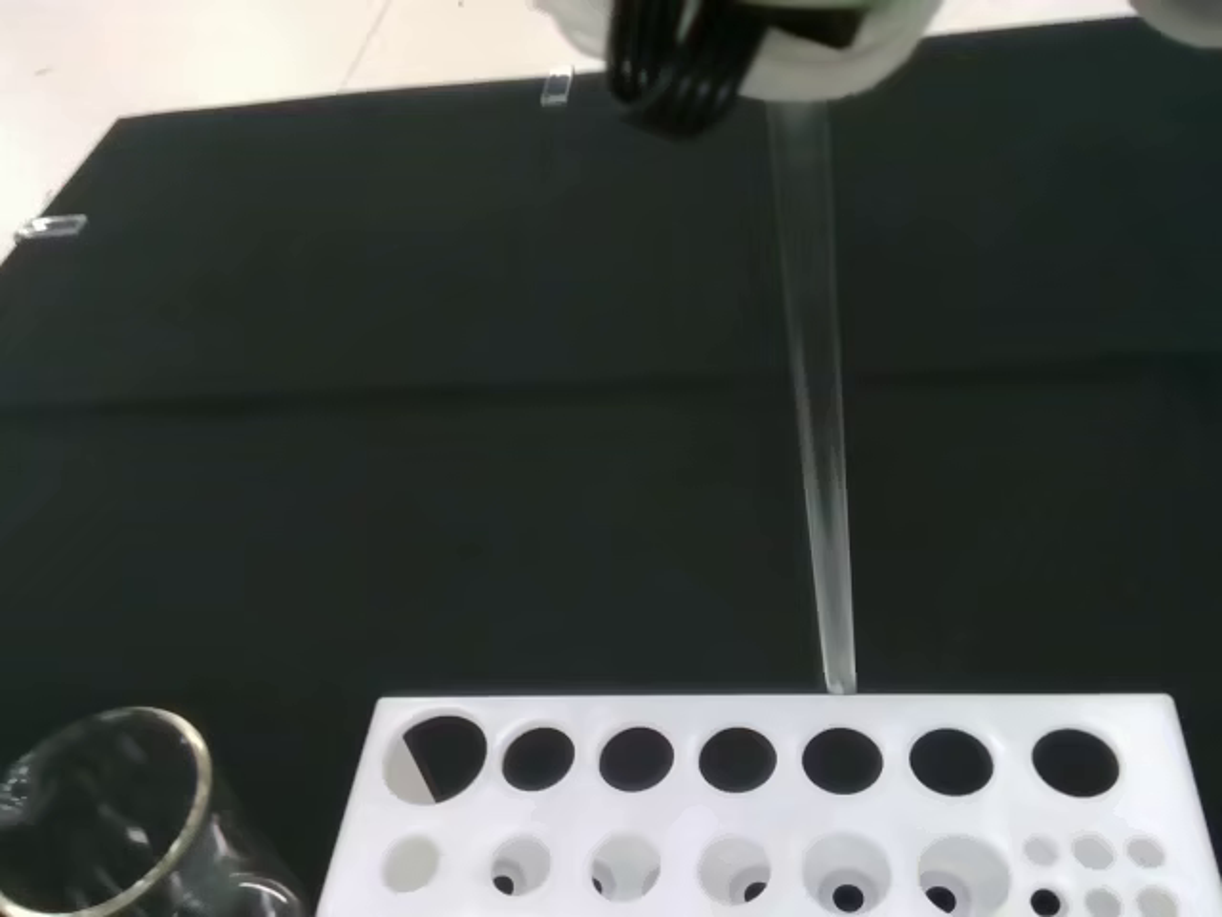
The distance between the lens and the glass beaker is three hundred sixty-seven millimetres.
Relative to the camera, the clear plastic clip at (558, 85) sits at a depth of eight hundred thirty-one millimetres.
